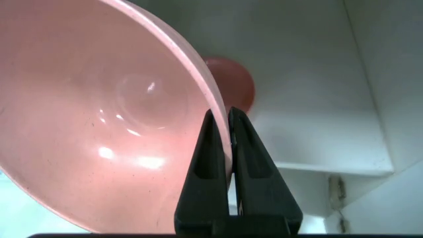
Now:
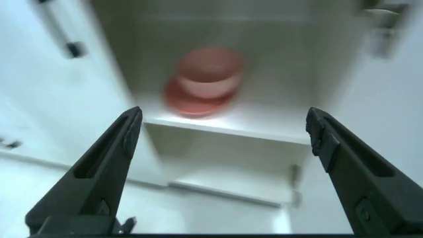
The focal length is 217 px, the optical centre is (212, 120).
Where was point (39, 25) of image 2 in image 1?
out of view
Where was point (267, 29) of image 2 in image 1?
out of view
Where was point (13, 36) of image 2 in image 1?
out of view
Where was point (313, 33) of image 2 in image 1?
out of view
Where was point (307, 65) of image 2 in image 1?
[352, 40]
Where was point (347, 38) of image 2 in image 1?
out of view
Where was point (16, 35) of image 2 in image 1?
out of view
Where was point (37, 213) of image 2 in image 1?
on the gripper
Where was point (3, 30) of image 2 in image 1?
out of view
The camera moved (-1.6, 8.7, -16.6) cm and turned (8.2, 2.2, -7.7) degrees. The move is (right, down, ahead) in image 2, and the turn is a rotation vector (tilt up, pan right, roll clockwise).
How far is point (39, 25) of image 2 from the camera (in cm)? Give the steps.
Same point in image 1: out of view, so can't triangulate
Estimated depth ≈ 30.4 cm
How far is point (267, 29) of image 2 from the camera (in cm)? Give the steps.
Same point in image 1: out of view, so can't triangulate
Estimated depth ≈ 62.7 cm
